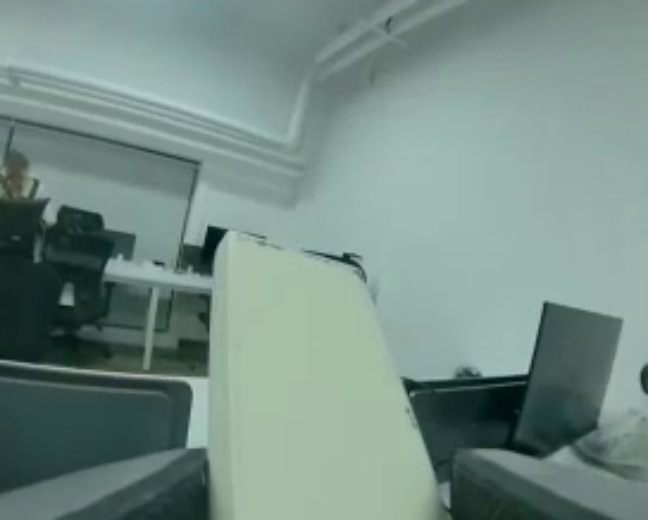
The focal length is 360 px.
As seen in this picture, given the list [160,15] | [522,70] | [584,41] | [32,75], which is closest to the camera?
[584,41]

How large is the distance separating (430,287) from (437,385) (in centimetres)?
138.8

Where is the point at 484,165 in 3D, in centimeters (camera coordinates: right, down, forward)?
(86.7, -51.4, 181.2)

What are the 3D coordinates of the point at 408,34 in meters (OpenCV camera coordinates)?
(0.660, -1.784, 2.533)

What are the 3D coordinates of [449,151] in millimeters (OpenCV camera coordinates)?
(749, -656, 2043)

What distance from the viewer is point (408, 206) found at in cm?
227.4

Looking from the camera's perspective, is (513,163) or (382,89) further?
(382,89)

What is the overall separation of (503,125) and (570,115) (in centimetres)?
37.3

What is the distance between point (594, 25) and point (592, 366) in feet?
5.36

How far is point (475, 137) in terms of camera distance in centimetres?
189.0

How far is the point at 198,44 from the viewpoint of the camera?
300.9 centimetres

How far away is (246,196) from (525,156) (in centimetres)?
265.7

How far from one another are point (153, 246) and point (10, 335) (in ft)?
8.44

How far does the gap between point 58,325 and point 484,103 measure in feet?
10.30

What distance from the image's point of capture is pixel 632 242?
1.14 metres

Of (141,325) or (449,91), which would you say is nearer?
(449,91)

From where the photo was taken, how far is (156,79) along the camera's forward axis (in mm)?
2916

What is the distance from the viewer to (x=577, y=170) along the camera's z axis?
1.37m

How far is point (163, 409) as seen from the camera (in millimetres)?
415

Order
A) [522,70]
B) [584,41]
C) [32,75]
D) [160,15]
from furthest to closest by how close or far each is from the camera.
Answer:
1. [160,15]
2. [32,75]
3. [522,70]
4. [584,41]

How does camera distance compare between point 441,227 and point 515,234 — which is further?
point 441,227

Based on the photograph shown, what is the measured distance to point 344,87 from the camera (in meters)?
3.26

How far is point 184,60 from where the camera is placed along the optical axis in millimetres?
2988
